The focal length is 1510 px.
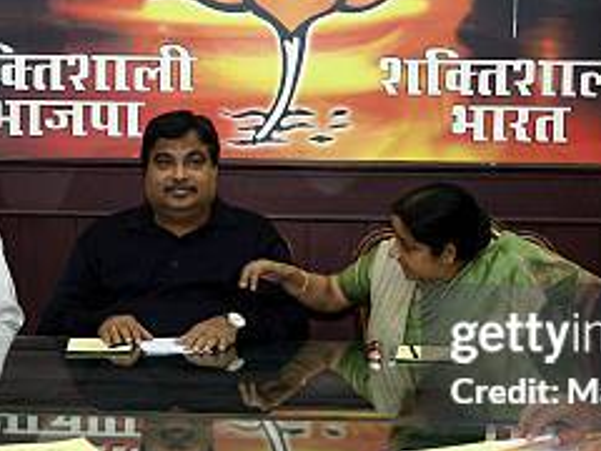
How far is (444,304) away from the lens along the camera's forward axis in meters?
4.27

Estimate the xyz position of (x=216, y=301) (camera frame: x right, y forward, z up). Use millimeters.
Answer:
(-261, 4688, -238)

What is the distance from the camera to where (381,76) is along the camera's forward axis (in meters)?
5.96

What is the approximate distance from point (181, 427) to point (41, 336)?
1438mm

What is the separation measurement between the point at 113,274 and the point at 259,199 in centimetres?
136

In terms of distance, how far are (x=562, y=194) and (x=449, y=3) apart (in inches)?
34.4

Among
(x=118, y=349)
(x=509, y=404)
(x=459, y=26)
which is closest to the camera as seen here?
(x=509, y=404)

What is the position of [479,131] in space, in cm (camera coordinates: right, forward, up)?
(71, 599, 37)

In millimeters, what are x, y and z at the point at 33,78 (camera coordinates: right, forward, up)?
(-1056, 5943, 580)

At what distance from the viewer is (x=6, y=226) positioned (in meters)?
6.01

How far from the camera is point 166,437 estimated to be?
2.93 metres

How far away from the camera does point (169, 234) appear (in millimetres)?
4770

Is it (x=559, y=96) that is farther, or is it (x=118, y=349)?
(x=559, y=96)

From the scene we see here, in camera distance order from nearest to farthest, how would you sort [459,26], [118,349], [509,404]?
[509,404] → [118,349] → [459,26]

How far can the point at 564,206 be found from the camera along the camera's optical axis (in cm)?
597

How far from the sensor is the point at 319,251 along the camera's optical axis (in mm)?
6019

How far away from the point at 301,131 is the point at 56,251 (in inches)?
43.1

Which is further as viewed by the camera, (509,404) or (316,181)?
(316,181)

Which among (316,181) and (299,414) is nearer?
(299,414)

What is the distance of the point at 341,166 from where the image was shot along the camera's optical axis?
19.5 ft

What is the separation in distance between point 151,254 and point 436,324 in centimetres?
99

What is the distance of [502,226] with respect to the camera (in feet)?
19.2

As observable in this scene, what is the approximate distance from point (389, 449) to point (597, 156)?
333 cm
